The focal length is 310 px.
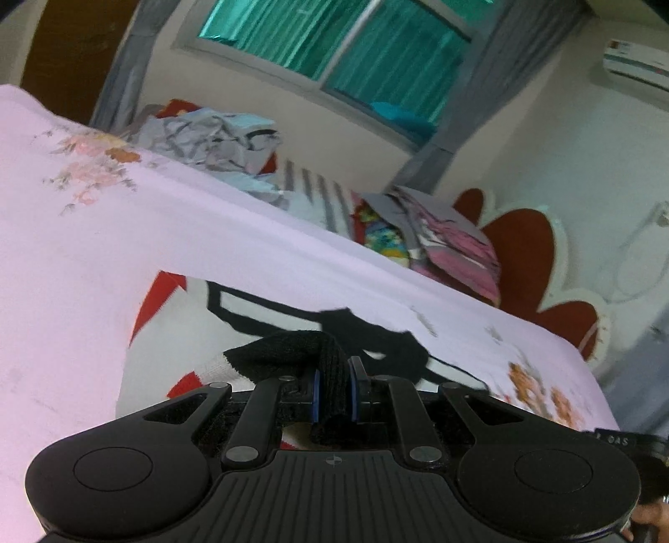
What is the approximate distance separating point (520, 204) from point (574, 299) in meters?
0.65

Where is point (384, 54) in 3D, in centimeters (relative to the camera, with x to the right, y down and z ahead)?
(29.1, -139.8, 145.2)

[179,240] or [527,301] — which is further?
[527,301]

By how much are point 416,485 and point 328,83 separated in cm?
192.8

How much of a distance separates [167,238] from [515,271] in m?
1.51

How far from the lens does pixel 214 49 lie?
4.040 feet

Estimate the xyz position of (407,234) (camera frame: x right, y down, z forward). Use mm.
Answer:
(276, -208, 1161)

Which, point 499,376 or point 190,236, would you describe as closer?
point 190,236

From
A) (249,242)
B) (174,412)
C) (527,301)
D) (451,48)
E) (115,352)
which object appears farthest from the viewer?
(451,48)

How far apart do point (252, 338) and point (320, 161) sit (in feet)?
5.43

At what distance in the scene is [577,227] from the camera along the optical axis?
1.15 metres

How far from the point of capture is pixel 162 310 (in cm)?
21.4

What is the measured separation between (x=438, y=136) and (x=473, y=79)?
44.2cm

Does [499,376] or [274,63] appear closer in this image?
[499,376]

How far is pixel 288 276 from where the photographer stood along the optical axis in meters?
0.37

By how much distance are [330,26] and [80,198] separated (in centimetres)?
177.4

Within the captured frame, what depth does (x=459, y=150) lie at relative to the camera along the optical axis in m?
1.77

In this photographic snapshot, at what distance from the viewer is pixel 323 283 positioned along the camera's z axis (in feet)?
1.29

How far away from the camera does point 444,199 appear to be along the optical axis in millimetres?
1963

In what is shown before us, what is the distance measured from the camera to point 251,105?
1.46 meters

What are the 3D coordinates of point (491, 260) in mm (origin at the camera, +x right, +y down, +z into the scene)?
(660, -121, 1204)

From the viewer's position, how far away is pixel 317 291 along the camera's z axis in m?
0.38

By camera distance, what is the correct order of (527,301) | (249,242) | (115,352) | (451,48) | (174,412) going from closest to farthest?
(174,412), (115,352), (249,242), (527,301), (451,48)
